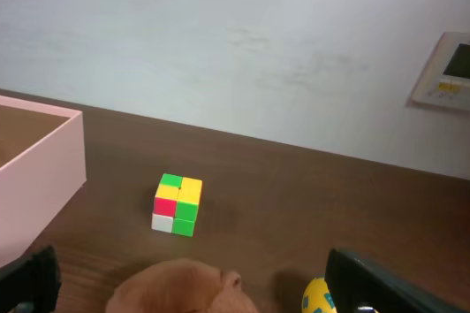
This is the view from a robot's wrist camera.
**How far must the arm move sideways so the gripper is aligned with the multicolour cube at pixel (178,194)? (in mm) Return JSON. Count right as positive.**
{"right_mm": -22}

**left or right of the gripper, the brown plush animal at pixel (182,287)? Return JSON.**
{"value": "left"}

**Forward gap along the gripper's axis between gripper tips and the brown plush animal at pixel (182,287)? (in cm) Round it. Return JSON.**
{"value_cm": 7}

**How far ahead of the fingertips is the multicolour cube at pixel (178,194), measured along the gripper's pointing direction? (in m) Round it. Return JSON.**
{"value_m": 0.21}

